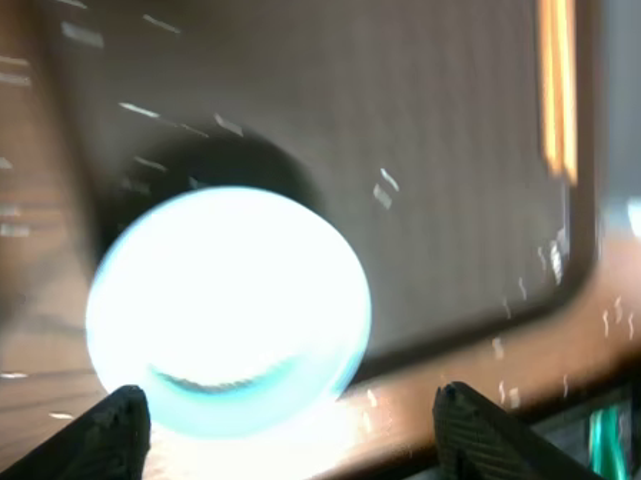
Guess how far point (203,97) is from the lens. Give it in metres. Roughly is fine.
0.22 metres.

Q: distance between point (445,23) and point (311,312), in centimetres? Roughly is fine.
Close to 17 centimetres.

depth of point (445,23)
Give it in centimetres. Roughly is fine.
Roughly 25 centimetres from the viewpoint.

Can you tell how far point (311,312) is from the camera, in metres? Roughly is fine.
0.26 metres, roughly.

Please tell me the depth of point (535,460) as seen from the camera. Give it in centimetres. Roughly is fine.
It's about 6 centimetres away.

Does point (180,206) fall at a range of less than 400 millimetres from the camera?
yes

